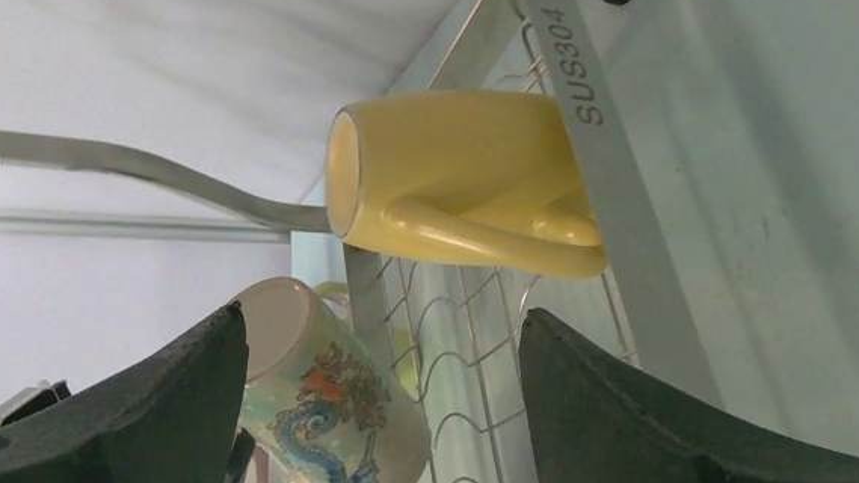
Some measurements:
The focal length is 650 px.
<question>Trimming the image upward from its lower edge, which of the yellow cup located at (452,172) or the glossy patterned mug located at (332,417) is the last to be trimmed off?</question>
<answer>the yellow cup</answer>
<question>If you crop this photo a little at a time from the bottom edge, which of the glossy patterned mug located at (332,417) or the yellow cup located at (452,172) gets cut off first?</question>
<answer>the glossy patterned mug</answer>
